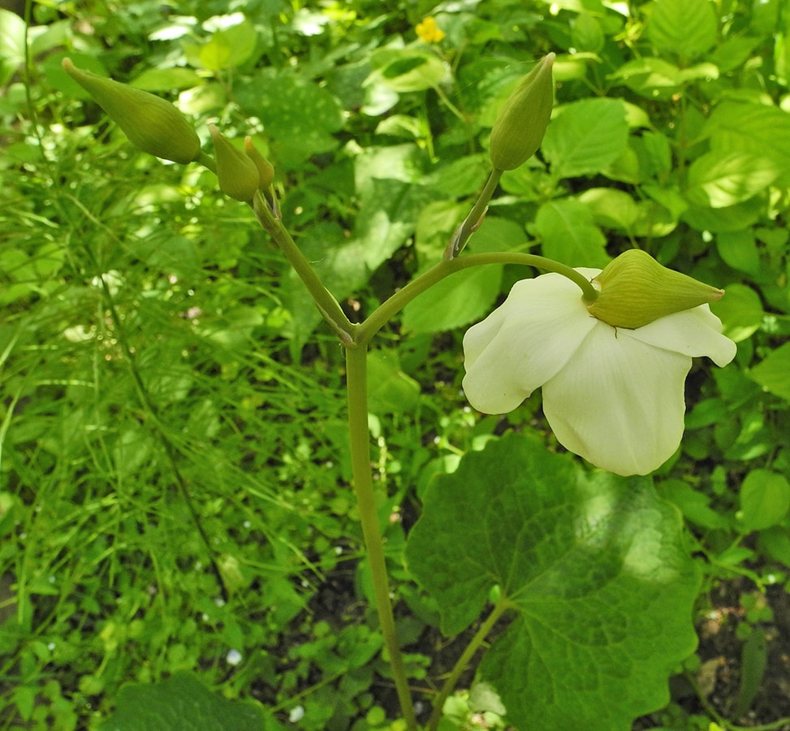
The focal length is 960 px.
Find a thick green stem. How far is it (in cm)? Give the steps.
Position in the image: (372, 517)
Edges: (346, 348), (411, 728)
Size in pixels = sqrt((411 - 346)^2 + (728 - 348)^2) = 386 px
True size: about 7.0 cm
Depth = focal length * true size / size in pixels = 960 * 7.0 / 386 = 17.4 cm
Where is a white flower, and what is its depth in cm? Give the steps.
Position in the image: (590, 371)
Edges: (464, 339), (683, 393)
Size in pixels = sqrt((683 - 464)^2 + (393 - 339)^2) = 226 px
True size: about 3.2 cm
Depth = focal length * true size / size in pixels = 960 * 3.2 / 226 = 13.6 cm
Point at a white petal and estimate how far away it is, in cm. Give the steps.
Position in the image: (619, 402)
Edges: (572, 360), (673, 451)
Size in pixels = sqrt((673 - 572)^2 + (451 - 360)^2) = 136 px
True size: about 1.9 cm
Depth = focal length * true size / size in pixels = 960 * 1.9 / 136 = 13.4 cm
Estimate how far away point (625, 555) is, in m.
0.22
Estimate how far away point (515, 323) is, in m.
0.14
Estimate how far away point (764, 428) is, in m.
0.27
